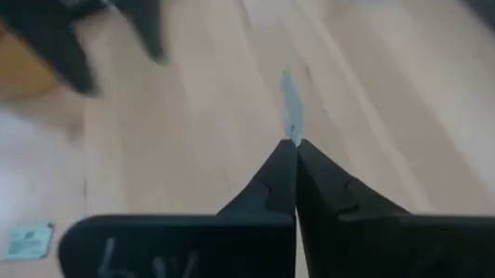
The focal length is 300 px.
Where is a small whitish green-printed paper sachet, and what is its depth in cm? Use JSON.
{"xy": [30, 236], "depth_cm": 33.3}
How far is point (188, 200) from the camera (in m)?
0.309
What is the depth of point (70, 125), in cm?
39.2
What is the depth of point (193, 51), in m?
0.398
